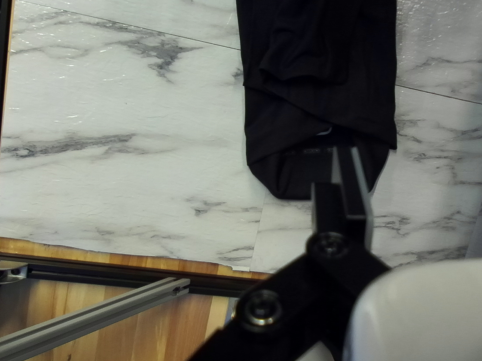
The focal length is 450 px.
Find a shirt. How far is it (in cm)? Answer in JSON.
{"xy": [313, 51], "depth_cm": 49.9}
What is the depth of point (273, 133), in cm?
53.9
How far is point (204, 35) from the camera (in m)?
0.518
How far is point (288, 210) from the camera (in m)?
0.588
